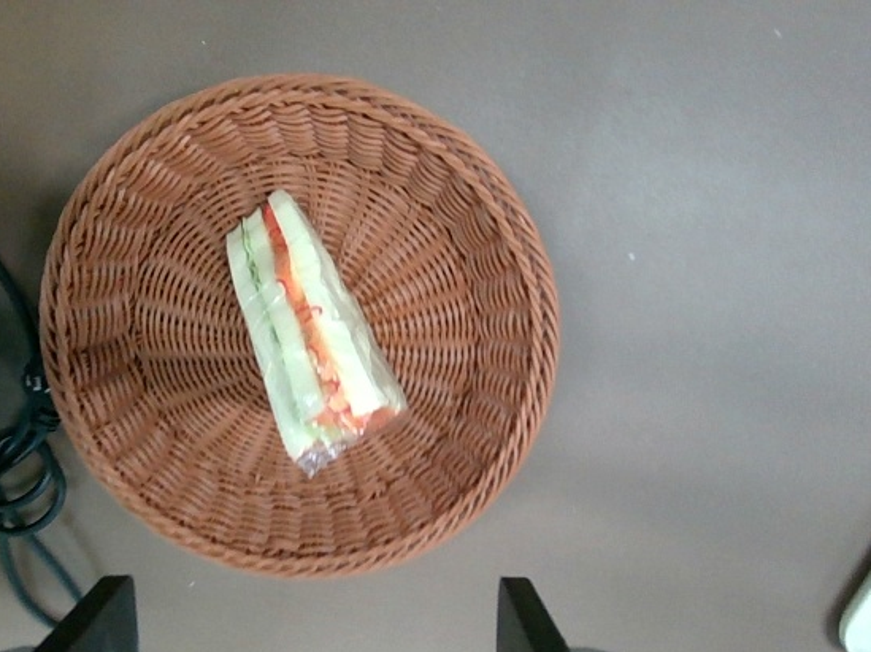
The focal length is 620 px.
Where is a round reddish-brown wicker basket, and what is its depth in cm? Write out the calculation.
Location: (159, 240)
Opposite edges: (42, 326), (559, 326)
Apparent size = 559 - 42 = 517 px
Real size ≈ 29.0 cm
Depth = focal length · real size / apparent size = 620 · 29.0 / 517 = 34.8 cm
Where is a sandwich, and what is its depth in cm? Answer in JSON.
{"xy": [313, 354], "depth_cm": 29.0}
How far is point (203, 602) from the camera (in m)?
0.470
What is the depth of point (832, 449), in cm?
43.1
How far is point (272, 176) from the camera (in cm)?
36.0
